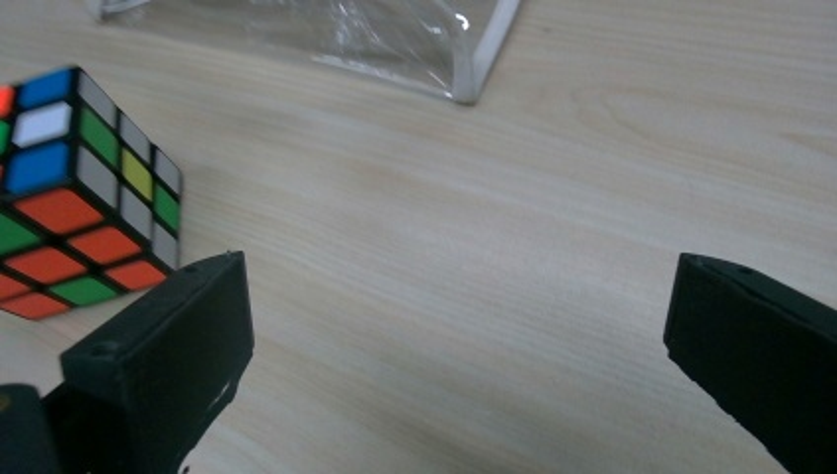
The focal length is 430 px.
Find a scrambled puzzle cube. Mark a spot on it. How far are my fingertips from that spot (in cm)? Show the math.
Where the fingertips would meet: pixel (451, 261), depth ≈ 11.2 cm
Scrambled puzzle cube: pixel (91, 182), depth ≈ 12.4 cm
Forward = object depth - fingertip depth = 12.4 - 11.2 = 1.2 cm
Right of the fingertips ≈ -10.4 cm
Down from the fingertips ≈ -2.2 cm
Distance = √(forward² + right² + down²) = √(1.2² + (-10.4)² + (-2.2)²) = 10.7 cm
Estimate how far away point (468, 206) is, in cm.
16.7
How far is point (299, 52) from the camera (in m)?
0.229
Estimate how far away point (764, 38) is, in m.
0.199
